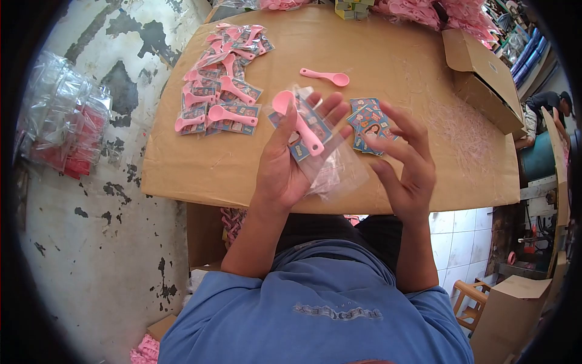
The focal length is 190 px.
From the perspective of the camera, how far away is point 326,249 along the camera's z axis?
0.397m

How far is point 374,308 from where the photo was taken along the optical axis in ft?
0.692

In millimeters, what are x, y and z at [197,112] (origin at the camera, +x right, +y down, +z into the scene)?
(-240, -153, 378)

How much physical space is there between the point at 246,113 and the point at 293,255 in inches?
13.56

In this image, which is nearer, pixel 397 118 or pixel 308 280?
pixel 397 118

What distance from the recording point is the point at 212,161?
36.9 cm

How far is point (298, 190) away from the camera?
25.4 cm

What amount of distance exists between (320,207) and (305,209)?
0.094ft

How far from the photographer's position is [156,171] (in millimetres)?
388

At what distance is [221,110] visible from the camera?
0.356 meters

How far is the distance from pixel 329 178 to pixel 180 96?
0.468 meters

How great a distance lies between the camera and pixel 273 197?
0.247m

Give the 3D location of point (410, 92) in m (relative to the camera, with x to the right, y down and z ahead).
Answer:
(0.262, -0.198, 0.344)

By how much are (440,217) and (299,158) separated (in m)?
1.400

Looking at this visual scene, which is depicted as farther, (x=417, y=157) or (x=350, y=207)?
(x=350, y=207)

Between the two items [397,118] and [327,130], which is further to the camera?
[327,130]

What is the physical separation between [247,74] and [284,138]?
0.296 m

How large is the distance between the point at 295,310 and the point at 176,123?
1.584ft

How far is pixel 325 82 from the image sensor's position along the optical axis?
375 mm

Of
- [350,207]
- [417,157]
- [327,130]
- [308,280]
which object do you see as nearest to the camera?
[417,157]

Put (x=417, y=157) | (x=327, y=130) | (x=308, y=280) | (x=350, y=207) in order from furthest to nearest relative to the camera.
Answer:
1. (x=350, y=207)
2. (x=308, y=280)
3. (x=327, y=130)
4. (x=417, y=157)

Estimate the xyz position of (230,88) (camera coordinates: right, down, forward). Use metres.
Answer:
(-0.153, -0.201, 0.367)

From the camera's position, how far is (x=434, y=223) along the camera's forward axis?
107.1 centimetres
